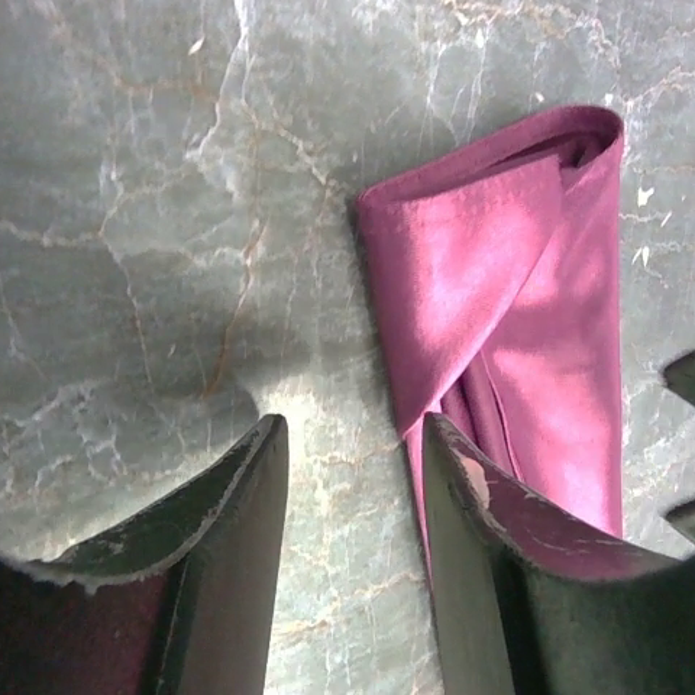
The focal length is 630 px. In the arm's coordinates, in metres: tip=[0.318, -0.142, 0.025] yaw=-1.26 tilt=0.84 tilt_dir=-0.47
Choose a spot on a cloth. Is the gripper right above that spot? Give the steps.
Cloth: at (488, 228)
Where the gripper would land: (312, 405)
Gap right in the image ≈ 0.043 m
Gap up in the image ≈ 0.044 m
Image right, in the arm's axes = (cos(yaw), sin(yaw)) = (cos(-1.26), sin(-1.26)) = (0.306, -0.952)
Image up, in the arm's axes = (-sin(yaw), cos(yaw)) = (0.952, 0.306)
Move = gap right * image right + gap up * image up = 0.043 * (0.306, -0.952) + 0.044 * (0.952, 0.306) = (0.055, -0.027) m
Goal = tip + move = (0.318, -0.142) + (0.055, -0.027) = (0.373, -0.169) m
Length of the move = sqrt(0.055^2 + (-0.027)^2) = 0.061 m
Lined up (within 0.02 m)? 0.061 >= 0.02, so no
